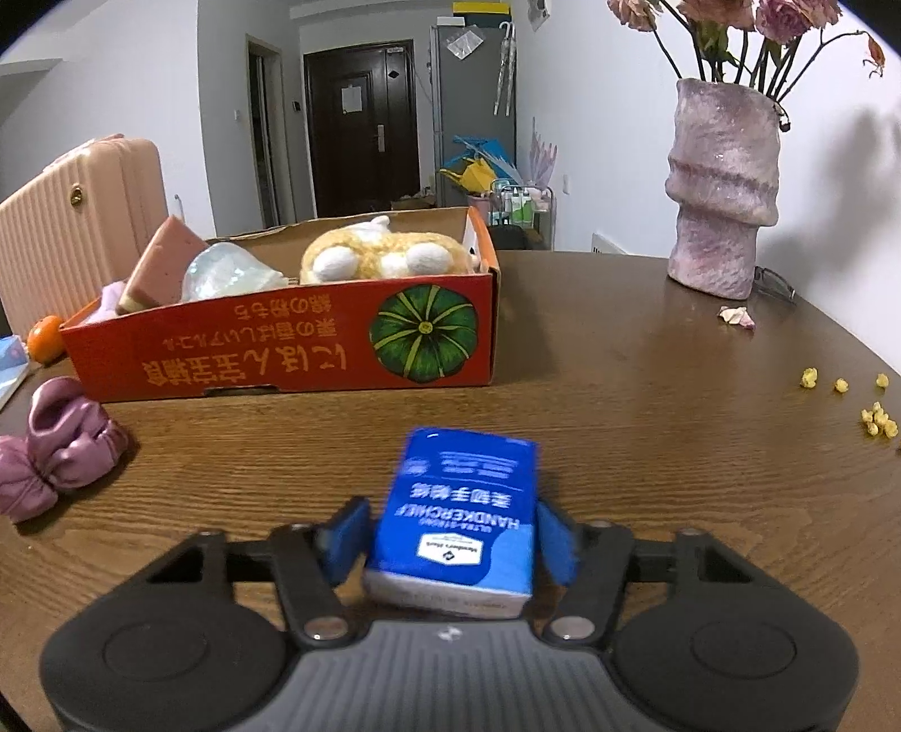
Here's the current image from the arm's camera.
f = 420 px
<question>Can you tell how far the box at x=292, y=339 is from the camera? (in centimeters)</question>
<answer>about 22.4cm</answer>
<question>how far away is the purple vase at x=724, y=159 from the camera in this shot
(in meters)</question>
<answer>about 0.292m</answer>
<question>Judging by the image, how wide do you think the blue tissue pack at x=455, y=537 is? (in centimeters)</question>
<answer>about 4.8cm</answer>
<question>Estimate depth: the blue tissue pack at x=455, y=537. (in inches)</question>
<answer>about 4.7in</answer>
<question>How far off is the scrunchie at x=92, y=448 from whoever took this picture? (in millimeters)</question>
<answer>about 175mm</answer>
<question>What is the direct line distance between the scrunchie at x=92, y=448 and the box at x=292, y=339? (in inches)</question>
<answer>about 5.6in</answer>
